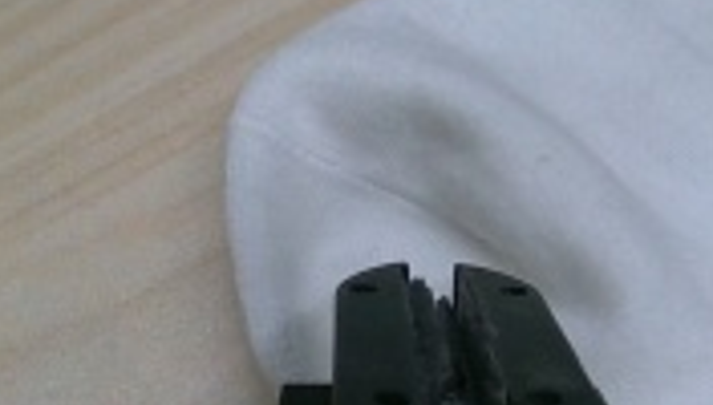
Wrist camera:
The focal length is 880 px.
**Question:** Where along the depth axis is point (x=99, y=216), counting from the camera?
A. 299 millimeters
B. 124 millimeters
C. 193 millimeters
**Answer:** B

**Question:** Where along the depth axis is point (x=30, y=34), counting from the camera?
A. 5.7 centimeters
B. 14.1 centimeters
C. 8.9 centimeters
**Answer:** B

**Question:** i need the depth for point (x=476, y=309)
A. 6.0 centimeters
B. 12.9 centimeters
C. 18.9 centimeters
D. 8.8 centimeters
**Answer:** D

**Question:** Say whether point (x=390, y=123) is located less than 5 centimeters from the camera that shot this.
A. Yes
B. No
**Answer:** B

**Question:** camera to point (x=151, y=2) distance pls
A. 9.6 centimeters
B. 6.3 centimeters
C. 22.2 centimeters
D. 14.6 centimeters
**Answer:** D

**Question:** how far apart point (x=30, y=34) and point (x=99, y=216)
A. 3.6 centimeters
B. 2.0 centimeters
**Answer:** A

